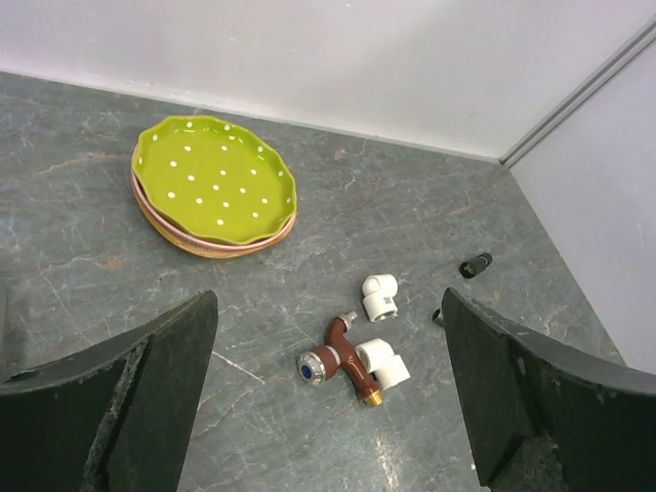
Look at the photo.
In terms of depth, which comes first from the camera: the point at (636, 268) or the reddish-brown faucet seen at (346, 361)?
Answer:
reddish-brown faucet seen at (346, 361)
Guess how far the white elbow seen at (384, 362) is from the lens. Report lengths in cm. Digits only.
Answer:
46.3
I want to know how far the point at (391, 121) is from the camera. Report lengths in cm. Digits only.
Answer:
77.5
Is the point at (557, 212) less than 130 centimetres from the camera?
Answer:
yes
